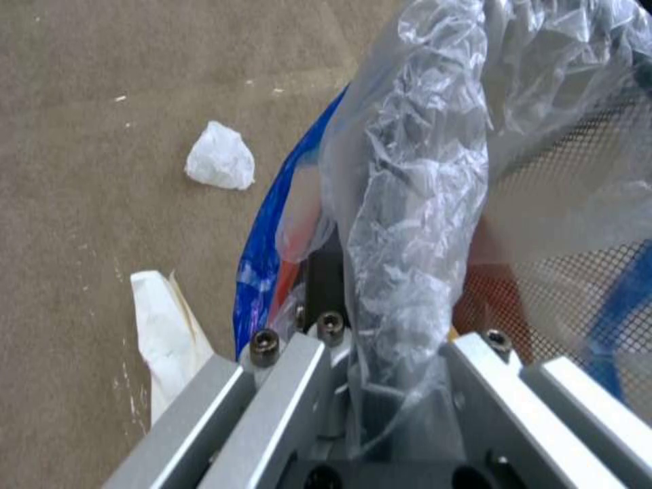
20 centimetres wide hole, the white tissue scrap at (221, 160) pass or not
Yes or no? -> Yes
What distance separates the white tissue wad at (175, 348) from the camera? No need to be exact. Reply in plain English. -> The camera sees the white tissue wad at (175, 348) at a depth of 38 centimetres.
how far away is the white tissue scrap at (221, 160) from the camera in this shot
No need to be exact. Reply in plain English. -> From where the picture was taken, the white tissue scrap at (221, 160) is about 52 centimetres away.
